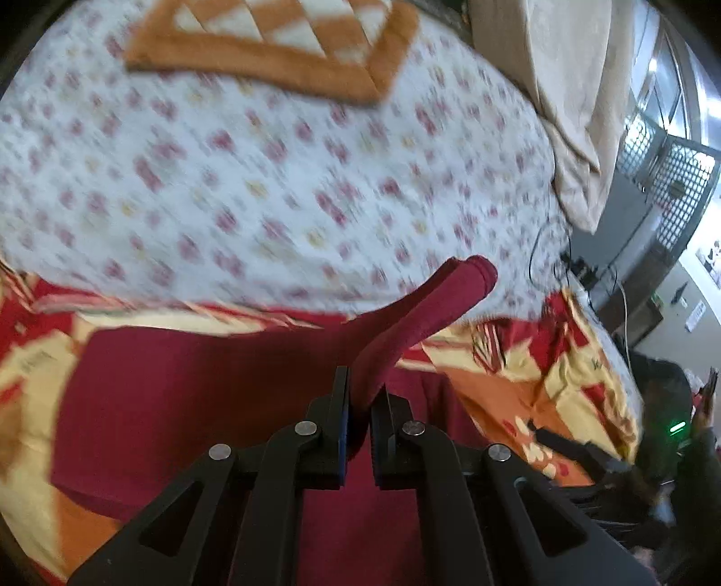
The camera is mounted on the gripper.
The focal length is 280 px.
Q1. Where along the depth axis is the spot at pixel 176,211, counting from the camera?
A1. about 269 mm

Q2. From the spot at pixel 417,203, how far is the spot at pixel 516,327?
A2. about 306 mm

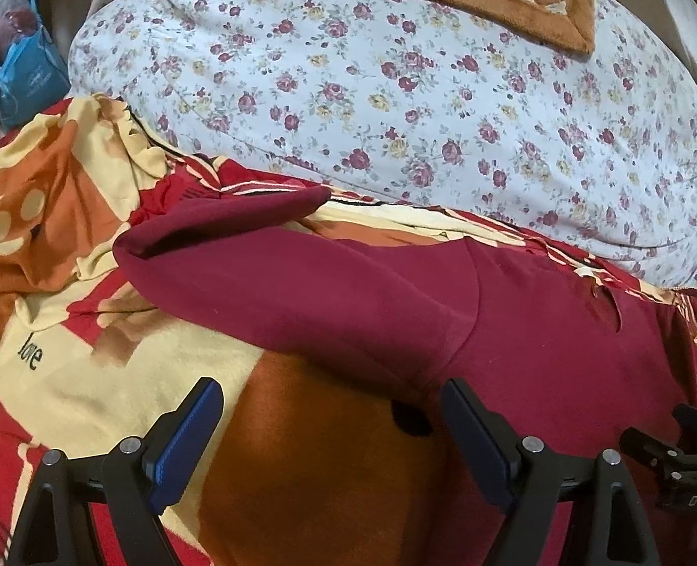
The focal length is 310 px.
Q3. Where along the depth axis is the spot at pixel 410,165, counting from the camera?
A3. about 345 mm

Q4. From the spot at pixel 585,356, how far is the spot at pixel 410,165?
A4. about 275 mm

